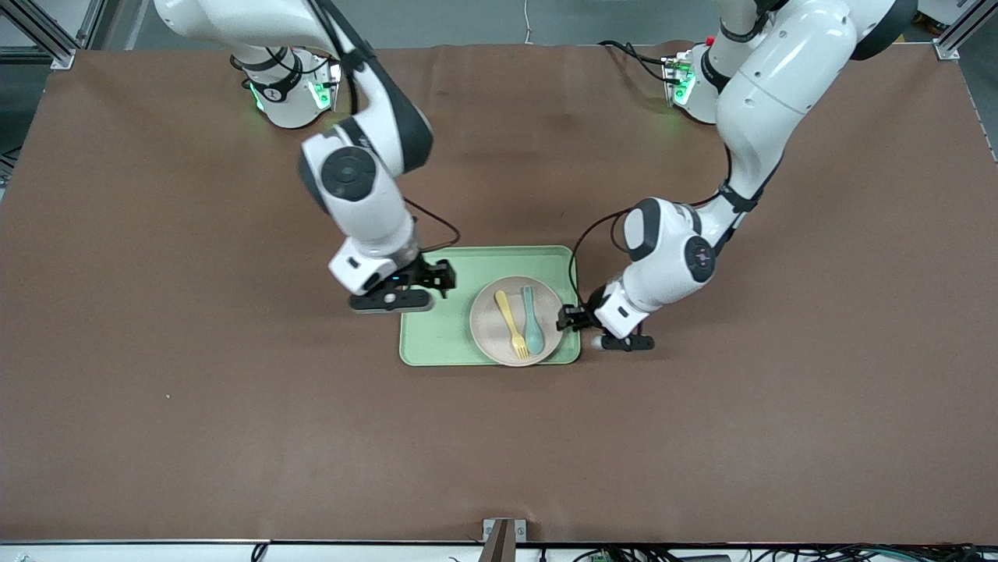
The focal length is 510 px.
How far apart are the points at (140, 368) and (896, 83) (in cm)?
192.7
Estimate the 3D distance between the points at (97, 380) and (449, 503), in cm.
78.9
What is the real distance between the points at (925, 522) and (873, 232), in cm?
60.5
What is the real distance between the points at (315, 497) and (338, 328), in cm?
34.0
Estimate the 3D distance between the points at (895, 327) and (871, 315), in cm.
4.9
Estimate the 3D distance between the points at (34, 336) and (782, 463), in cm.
157.8
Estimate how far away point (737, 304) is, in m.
1.117
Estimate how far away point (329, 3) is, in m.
0.642
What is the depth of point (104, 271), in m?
1.177
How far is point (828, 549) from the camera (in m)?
0.954
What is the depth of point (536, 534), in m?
0.953
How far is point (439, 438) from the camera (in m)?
1.033
